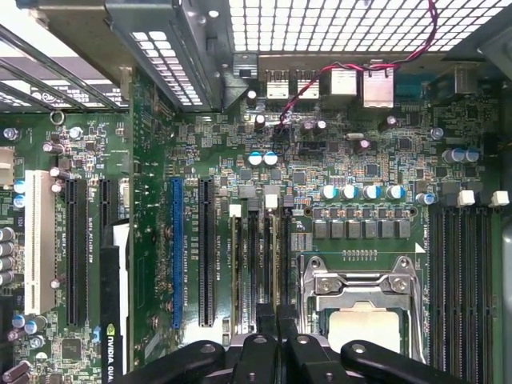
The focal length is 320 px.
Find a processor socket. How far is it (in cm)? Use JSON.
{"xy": [364, 332], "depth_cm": 19.1}
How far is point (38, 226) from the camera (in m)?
0.186
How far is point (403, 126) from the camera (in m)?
0.201
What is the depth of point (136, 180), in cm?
13.2
